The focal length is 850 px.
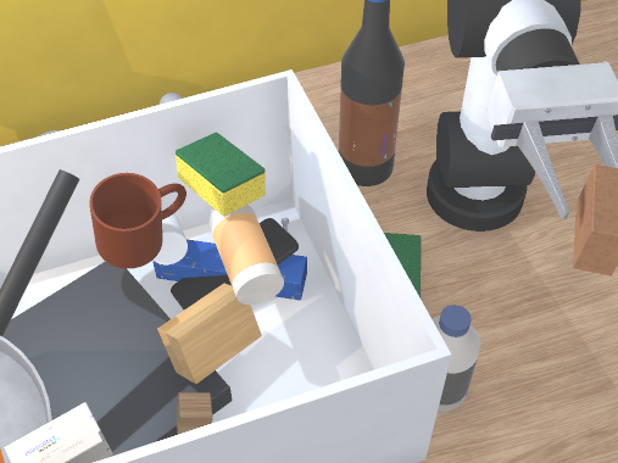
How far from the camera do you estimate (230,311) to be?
924mm

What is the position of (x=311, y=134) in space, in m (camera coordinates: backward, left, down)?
(-0.944, -0.003, -0.108)

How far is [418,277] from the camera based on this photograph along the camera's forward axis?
102.7 centimetres

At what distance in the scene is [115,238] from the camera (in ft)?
2.953

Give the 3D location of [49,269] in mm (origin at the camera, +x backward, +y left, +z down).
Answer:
(-1069, 332, 49)

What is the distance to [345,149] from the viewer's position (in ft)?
3.684

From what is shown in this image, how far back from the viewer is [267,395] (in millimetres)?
962

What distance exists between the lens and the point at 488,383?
3.202 feet

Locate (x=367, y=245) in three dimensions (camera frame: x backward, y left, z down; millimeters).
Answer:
(-861, -58, 14)

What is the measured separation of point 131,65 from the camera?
121.6 centimetres

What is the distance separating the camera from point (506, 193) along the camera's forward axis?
3.624ft

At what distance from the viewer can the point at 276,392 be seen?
964 millimetres
